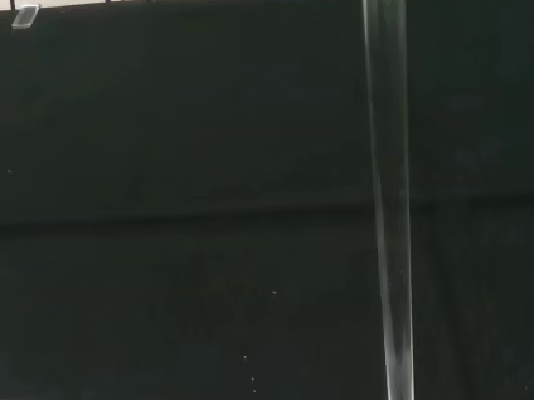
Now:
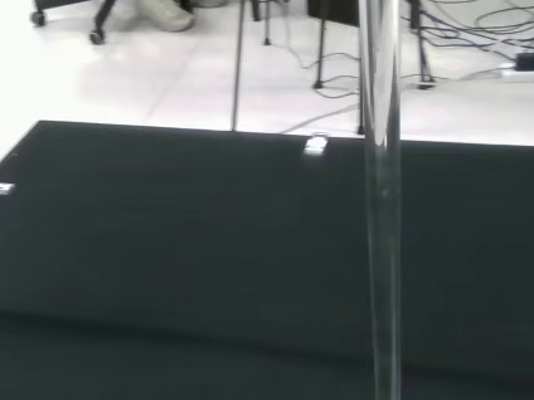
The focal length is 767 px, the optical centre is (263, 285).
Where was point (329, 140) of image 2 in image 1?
[41, 10]
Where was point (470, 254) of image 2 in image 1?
[184, 103]
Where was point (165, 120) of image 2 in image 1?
out of view
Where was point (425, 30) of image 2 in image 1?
out of view
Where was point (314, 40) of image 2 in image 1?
out of view
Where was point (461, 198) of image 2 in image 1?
[178, 50]
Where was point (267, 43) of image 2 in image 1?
out of view
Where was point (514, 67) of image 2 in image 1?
out of view
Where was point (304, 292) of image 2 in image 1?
out of view
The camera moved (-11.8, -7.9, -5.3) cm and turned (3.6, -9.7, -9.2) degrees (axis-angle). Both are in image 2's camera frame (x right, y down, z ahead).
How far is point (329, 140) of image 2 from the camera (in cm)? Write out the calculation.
In image 1: (41, 10)
Lens distortion: small
Without the rotation = (41, 10) rotated by (-3.6, 9.7, 9.2) degrees = (219, 50)
Shift in x = 219 - 329 = -110 px
Pixels from centre = 219 - 263 = -44 px
Depth = (focal length * move right - pixels from centre * move ahead) / shift = (767 * (-11.8) - (-44) * (-5.3)) / (-110) = (-9050.6 - 233.2) / (-110) = -9283.8 / (-110) = 84.4 cm
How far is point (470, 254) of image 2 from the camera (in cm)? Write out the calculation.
In image 1: (184, 103)
Lens distortion: small
Without the rotation = (184, 103) rotated by (-3.6, 9.7, 9.2) degrees = (340, 153)
Shift in x = 340 - 470 = -130 px
Pixels from centre = 340 - 263 = 77 px
Depth = (focal length * move right - pixels from centre * move ahead) / shift = (767 * (-11.8) - 77 * (-5.3)) / (-130) = (-9050.6 - (-408.1)) / (-130) = -8642.5 / (-130) = 66.5 cm
